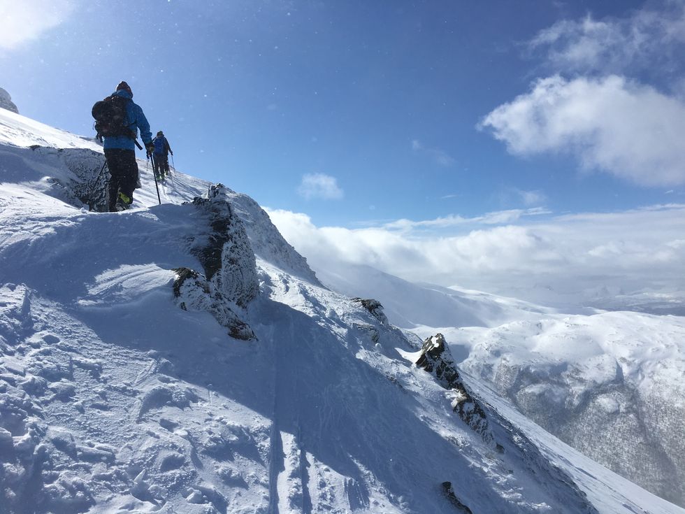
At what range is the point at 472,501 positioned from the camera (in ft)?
26.8

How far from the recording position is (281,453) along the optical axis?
6.24m

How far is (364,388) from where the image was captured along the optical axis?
32.6 feet

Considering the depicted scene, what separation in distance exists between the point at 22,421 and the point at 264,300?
924cm

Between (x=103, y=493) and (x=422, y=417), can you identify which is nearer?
(x=103, y=493)

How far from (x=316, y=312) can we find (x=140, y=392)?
8.44 metres

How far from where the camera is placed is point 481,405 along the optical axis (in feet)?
46.7

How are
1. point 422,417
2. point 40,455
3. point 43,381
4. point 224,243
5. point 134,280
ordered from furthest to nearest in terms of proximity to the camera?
point 224,243 > point 422,417 > point 134,280 > point 43,381 > point 40,455

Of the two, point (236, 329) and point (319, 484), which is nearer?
point (319, 484)

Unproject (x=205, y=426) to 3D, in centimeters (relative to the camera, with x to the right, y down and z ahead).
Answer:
(-232, 289, 578)

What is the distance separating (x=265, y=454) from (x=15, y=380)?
3857 mm

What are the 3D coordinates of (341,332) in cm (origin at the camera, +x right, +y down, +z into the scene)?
(-4, 290, 1305)

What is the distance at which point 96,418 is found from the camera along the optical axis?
498cm

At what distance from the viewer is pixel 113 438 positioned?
15.8 feet

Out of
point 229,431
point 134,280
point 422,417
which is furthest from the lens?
point 422,417

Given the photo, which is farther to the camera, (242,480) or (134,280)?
(134,280)

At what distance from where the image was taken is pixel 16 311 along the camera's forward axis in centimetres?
606

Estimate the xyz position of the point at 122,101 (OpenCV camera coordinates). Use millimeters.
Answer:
(-7839, -5533, 12117)

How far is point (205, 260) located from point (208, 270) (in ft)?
1.37

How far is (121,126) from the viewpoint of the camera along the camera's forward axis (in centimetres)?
1216

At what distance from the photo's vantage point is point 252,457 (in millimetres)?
5750

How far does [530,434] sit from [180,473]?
93.8 ft

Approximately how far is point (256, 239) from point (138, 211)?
50.9 ft
